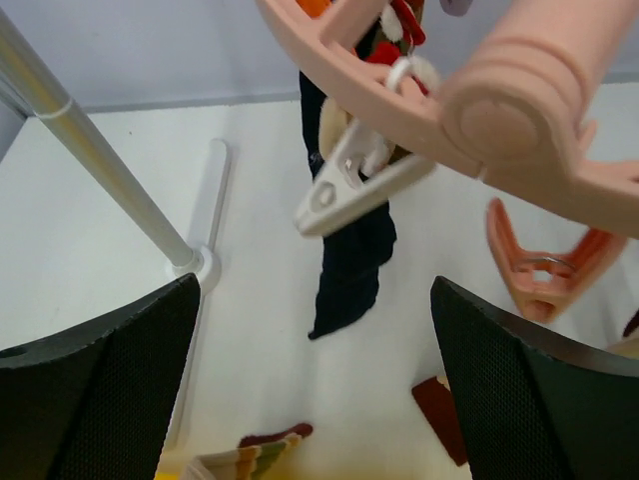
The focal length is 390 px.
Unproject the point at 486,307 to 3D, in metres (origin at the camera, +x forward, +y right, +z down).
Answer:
(0.113, 0.048, 0.020)

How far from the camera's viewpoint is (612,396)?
5.8 centimetres

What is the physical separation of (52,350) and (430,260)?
0.383 metres

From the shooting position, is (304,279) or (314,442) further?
(304,279)

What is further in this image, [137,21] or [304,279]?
[137,21]

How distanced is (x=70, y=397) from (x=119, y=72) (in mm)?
648

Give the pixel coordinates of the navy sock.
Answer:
[351,255]

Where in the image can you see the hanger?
[519,120]

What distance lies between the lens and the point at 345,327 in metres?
0.399

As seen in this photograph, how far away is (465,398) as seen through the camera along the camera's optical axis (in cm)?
11.7

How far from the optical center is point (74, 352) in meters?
0.077

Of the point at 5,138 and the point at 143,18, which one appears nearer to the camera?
the point at 143,18

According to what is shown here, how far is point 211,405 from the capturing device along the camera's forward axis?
38.3cm

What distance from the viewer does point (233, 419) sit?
1.223 feet

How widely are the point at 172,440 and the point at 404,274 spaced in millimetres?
281

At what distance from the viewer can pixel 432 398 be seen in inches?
13.52

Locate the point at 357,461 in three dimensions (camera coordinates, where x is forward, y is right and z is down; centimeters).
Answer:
(34.1, 3.2, 19.5)

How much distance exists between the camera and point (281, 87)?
23.15 inches

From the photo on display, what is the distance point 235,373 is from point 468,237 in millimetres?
286
